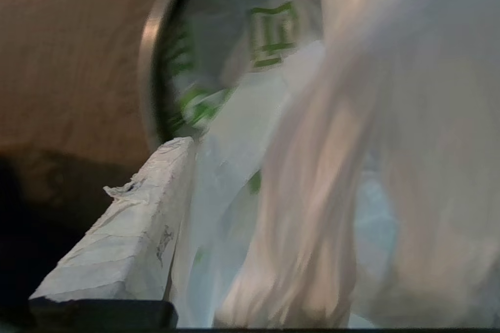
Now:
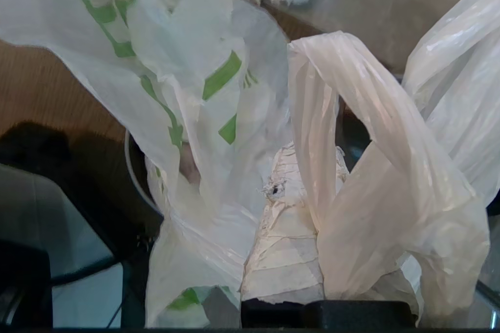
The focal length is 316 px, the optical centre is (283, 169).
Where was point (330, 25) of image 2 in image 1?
out of view
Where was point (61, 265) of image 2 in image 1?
out of view
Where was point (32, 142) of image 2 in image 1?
out of view
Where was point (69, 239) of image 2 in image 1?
out of view
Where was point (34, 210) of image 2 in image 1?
out of view
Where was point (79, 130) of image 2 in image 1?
[19, 144]
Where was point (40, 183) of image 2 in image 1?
out of view
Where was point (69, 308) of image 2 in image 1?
out of view
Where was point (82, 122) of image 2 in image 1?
[20, 134]
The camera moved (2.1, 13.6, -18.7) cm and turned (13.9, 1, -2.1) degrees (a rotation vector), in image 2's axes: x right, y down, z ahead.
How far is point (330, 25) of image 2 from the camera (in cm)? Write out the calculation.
In image 1: out of view, so can't triangulate
Depth by eye ≈ 65.9 cm
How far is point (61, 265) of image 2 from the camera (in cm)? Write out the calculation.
In image 1: out of view, so can't triangulate
Depth by eye ≈ 42.6 cm
